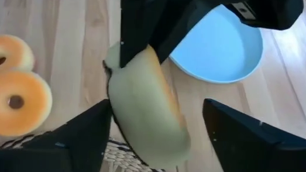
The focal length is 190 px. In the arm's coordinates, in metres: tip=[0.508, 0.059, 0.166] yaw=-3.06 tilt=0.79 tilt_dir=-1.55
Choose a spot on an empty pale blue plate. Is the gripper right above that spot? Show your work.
Empty pale blue plate: pixel (229, 49)
Where the gripper would land: (161, 108)
Error right in the picture ≈ 0.154 m
Error up in the picture ≈ 0.157 m
Picture right, in the arm's axes = (cos(yaw), sin(yaw)) = (cos(-3.06), sin(-3.06)) = (-0.997, -0.082)
Picture up, in the arm's axes = (-sin(yaw), cos(yaw)) = (0.082, -0.997)
Move = error right × picture right + error up × picture up = 0.154 × (-0.997, -0.082) + 0.157 × (0.082, -0.997) = (-0.141, -0.169) m
New position = tip + move = (0.508, 0.059) + (-0.141, -0.169) = (0.367, -0.110) m
Length of the move = √((-0.141)² + (-0.169)²) = 0.220 m
Lined up (within 0.02 m)? 0.220 ≥ 0.02, so no
